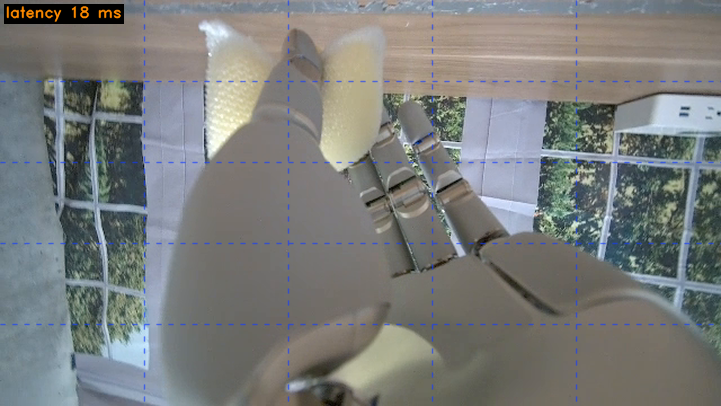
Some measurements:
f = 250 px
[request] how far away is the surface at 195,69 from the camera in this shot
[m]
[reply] The depth is 0.467 metres.
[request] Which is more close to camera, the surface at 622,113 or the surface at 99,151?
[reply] The surface at 622,113 is closest.
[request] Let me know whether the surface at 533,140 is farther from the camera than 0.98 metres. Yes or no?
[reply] no
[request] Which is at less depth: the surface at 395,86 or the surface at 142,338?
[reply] The surface at 395,86 is closer.
